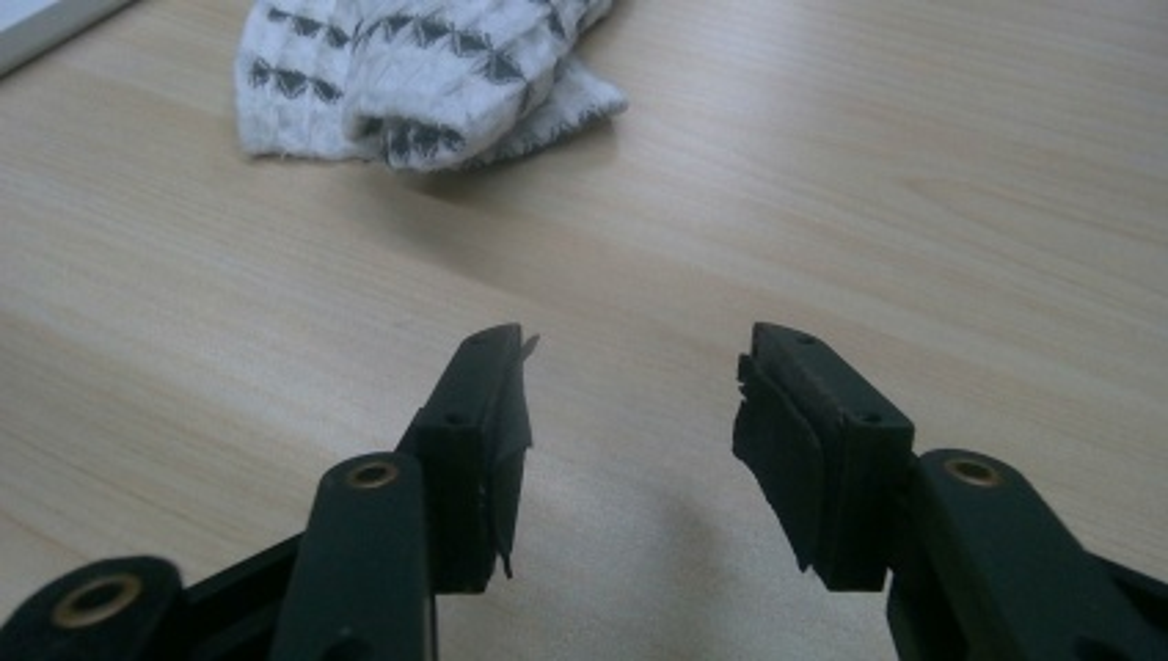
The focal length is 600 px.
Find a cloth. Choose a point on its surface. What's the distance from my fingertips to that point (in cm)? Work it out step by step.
Where the fingertips would meet: at (630, 365), depth ≈ 11.2 cm
Cloth: at (428, 86), depth ≈ 14.3 cm
Forward = object depth - fingertip depth = 14.3 - 11.2 = 3.1 cm
Right of the fingertips ≈ -4.6 cm
Down from the fingertips ≈ -6.5 cm
Straight-line distance = √(forward² + right² + down²) = √(3.1² + (-4.6)² + (-6.5)²) = 8.5 cm
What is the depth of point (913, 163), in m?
0.195
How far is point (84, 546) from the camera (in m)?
0.116
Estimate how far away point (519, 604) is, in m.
0.115
